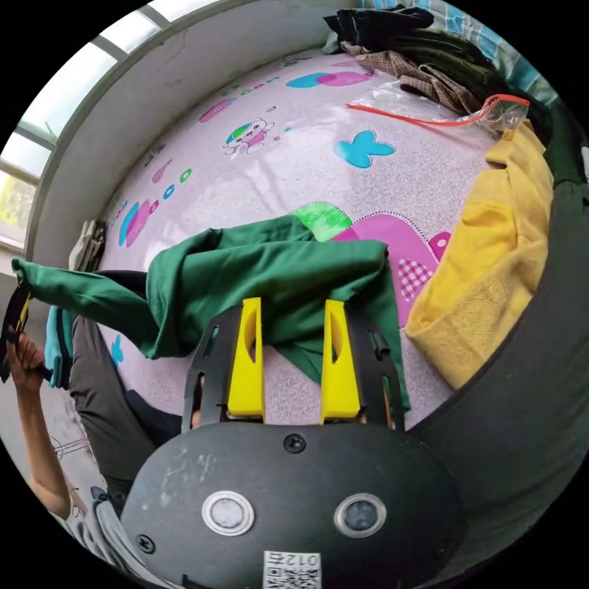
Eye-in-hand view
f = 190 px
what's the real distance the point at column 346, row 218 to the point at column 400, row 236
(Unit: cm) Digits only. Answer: 8.1
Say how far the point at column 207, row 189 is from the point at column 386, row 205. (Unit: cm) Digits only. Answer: 37.2
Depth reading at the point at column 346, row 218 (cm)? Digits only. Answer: 25.2
